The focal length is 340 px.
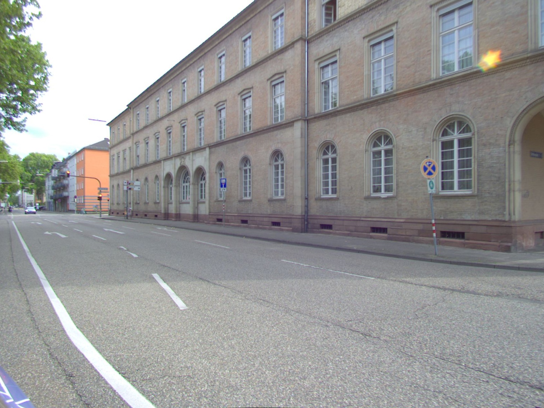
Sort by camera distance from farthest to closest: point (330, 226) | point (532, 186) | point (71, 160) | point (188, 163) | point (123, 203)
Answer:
point (71, 160)
point (123, 203)
point (188, 163)
point (330, 226)
point (532, 186)

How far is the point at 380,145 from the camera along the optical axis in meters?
15.3

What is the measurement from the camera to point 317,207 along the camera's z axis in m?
17.5

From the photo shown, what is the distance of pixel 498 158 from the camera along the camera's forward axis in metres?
11.2

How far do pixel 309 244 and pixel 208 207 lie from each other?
45.4ft

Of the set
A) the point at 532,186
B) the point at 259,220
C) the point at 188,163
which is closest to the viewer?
the point at 532,186

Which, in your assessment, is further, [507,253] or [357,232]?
[357,232]

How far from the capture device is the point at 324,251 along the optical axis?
12.0 metres

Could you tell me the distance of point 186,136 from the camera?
95.7 ft

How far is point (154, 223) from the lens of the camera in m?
30.2

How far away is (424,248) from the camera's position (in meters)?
11.9

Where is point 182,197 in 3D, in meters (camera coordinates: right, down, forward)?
(-8.19, -0.60, 30.89)

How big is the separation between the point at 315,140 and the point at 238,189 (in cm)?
706

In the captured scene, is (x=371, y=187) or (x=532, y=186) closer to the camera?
(x=532, y=186)

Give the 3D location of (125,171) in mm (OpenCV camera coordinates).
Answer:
(-19455, -4225, 44516)

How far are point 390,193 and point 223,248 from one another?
24.4ft

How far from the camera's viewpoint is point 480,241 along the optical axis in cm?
1150

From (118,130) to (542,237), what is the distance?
1934 inches

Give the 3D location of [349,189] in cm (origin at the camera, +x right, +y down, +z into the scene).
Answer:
(360, -66, 1589)

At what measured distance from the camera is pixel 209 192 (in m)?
25.8

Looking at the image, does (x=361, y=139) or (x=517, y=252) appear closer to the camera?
(x=517, y=252)

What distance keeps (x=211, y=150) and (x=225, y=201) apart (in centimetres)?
429

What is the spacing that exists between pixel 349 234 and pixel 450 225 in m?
4.45
